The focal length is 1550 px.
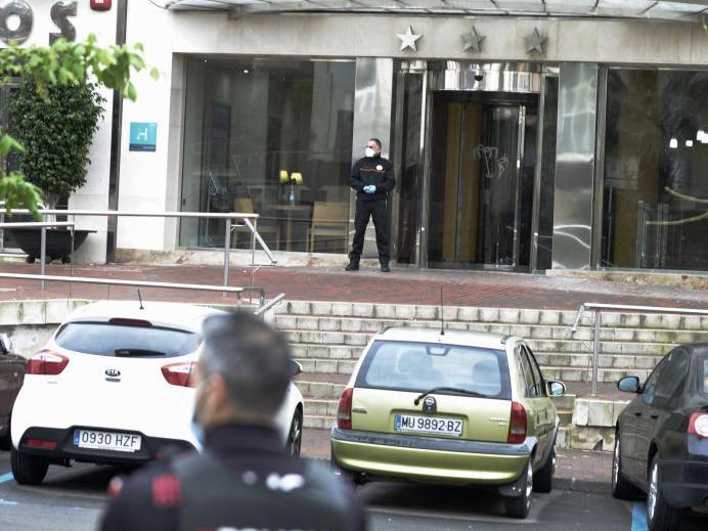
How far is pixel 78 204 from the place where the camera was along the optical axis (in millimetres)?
26285

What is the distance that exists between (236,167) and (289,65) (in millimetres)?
1972

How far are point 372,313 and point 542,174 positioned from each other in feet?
22.3

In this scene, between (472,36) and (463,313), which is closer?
(463,313)

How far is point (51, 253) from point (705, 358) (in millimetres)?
14923

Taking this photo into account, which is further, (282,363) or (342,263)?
(342,263)

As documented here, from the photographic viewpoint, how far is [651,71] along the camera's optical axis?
983 inches

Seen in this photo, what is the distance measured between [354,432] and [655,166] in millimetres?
14130

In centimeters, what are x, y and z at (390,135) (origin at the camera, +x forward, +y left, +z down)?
(2555, -60, -215)

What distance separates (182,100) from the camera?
26431 millimetres

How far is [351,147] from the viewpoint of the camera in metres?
25.7

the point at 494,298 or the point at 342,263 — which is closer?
the point at 494,298

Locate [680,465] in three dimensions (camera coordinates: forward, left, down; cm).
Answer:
(1108, -234, 143)

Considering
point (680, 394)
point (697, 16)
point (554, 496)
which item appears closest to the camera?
point (680, 394)

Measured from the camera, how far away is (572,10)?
24.3 m

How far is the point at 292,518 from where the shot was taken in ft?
9.64

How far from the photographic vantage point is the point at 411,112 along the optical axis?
84.7 ft

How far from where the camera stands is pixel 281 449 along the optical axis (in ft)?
10.00

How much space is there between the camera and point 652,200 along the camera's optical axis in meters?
25.0

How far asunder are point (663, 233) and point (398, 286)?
5238mm

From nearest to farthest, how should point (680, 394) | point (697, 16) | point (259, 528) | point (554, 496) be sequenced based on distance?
point (259, 528)
point (680, 394)
point (554, 496)
point (697, 16)

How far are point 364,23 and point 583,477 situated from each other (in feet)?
41.8

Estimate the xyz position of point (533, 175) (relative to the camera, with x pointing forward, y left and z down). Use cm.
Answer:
(2557, -298, -149)
